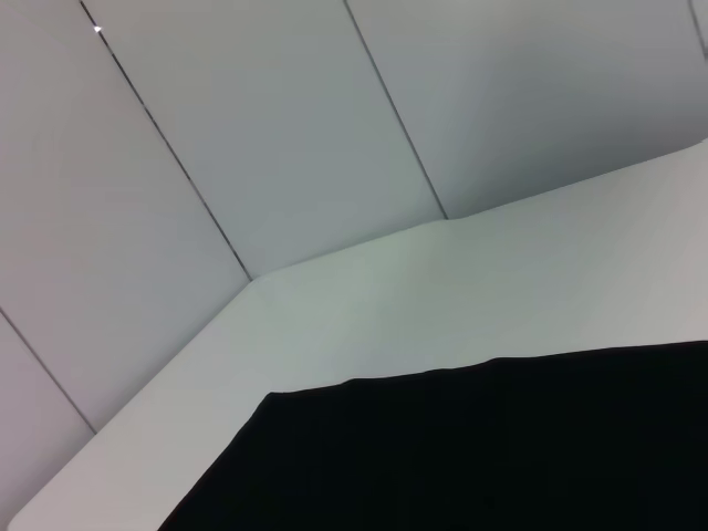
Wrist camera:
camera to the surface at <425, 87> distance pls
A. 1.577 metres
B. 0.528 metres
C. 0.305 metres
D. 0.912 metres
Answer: D.
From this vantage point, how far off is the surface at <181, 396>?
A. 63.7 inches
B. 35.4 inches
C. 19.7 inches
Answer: B.
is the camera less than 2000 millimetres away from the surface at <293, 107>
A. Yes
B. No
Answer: A.
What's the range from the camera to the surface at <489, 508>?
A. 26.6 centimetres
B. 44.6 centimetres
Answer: B.
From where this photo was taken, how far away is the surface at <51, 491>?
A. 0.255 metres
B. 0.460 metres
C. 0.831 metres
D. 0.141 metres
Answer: C.
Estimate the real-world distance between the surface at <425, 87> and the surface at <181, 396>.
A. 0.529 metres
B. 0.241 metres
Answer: A.
